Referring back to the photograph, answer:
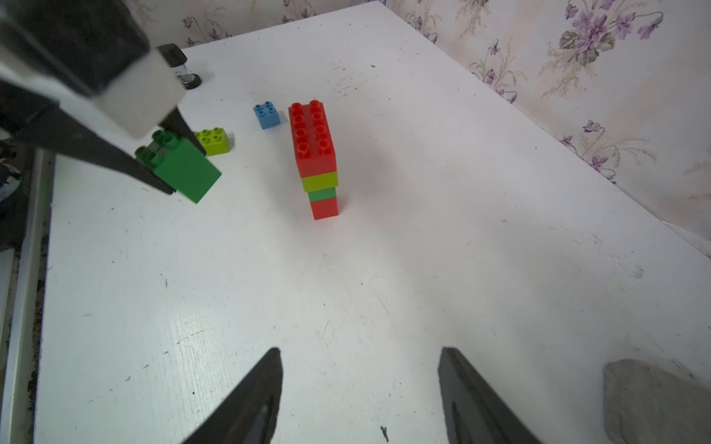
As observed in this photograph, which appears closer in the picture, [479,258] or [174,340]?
[174,340]

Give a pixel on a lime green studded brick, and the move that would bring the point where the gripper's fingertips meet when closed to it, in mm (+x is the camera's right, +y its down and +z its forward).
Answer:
(213, 141), offset (-214, -159, 272)

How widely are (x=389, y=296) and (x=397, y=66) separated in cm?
44.5

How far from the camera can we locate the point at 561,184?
0.367 meters

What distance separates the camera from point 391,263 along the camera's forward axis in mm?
300

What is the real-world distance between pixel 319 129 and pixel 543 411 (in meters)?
0.316

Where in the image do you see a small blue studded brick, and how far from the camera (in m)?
(267, 115), 0.400 m

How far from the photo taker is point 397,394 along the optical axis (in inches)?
9.26

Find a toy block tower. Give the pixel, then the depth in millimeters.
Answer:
[317, 161], 211 millimeters

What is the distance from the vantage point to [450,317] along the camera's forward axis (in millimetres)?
270

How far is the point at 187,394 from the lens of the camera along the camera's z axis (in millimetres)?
232

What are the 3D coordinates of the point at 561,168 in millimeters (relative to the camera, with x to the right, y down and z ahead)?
(312, -74, 383)

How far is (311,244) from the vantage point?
1.019ft

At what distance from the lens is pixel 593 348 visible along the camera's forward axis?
10.16 inches

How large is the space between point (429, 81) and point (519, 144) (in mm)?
203

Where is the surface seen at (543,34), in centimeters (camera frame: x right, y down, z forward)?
(30.2, -28.5, 40.8)

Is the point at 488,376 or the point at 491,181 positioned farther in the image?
the point at 491,181

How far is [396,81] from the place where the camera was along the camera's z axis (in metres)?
0.487

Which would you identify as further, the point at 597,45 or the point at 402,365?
the point at 597,45

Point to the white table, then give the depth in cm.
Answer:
[423, 250], 30.9 cm

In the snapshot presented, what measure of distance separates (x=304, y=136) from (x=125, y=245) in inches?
10.78
